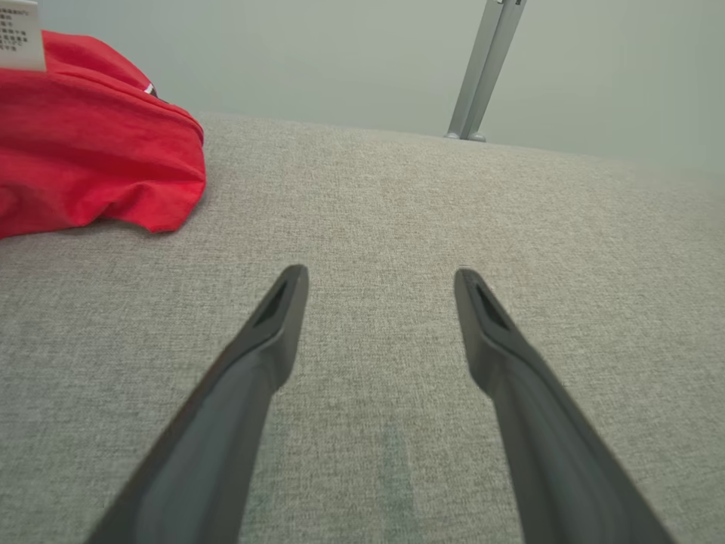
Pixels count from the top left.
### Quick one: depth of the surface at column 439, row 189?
27.5 cm

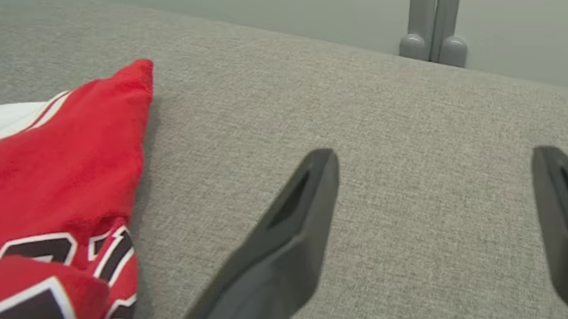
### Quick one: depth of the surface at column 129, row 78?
29.6 cm

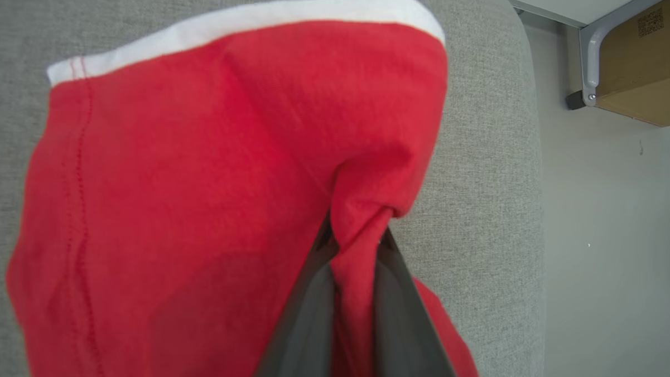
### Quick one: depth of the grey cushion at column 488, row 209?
17.1 cm

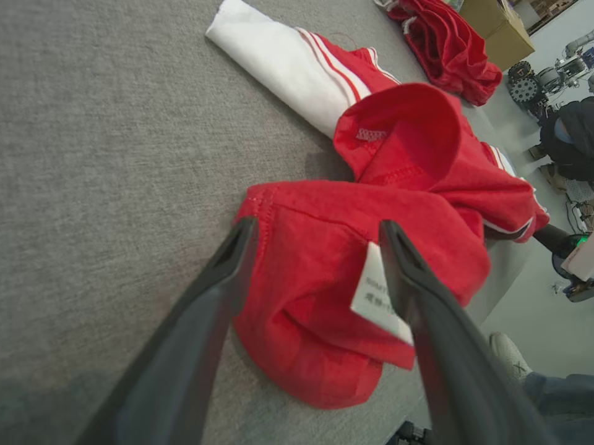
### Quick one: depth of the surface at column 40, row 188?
9.3 cm

